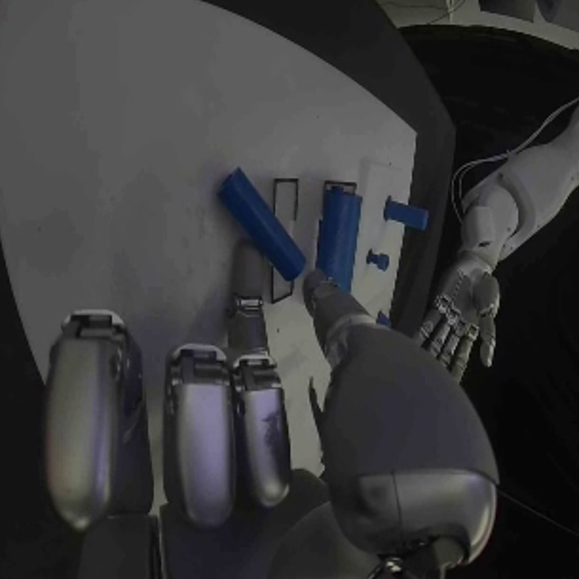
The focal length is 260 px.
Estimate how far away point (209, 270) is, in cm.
12.7
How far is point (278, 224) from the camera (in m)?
0.128
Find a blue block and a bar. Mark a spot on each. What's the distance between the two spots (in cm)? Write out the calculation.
Blue block: pixel (338, 224), depth ≈ 15.6 cm
Bar: pixel (262, 221), depth ≈ 12.1 cm
Difference in the image plane ≈ 4.5 cm
Depth difference = 15.6 - 12.1 = 3.5 cm
Total distance = √(difference in the image plane² + depth difference²) = √(4.5² + 3.5²) = 5.7 cm
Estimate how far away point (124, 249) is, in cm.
9.1
